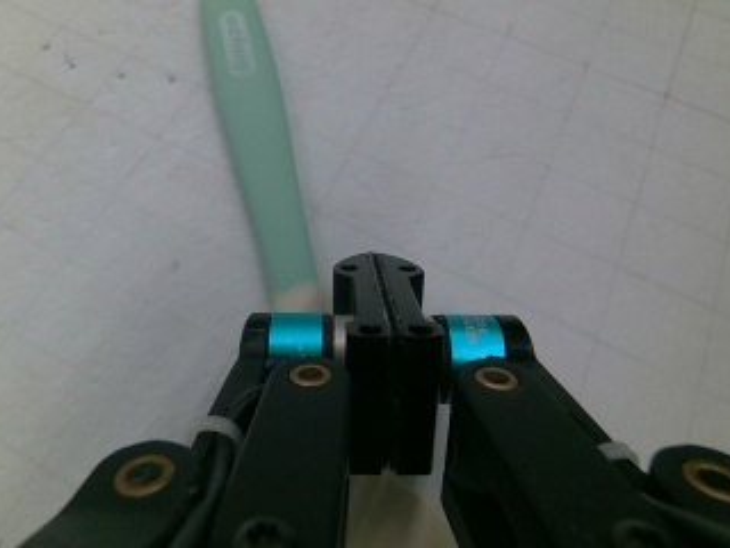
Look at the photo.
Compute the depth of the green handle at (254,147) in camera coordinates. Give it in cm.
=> 12.9
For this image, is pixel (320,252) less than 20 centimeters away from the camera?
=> yes
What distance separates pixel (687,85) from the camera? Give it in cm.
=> 15.1
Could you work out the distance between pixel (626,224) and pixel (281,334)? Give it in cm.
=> 9.8
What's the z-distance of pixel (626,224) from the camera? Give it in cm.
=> 13.1
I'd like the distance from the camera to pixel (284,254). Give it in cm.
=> 11.7
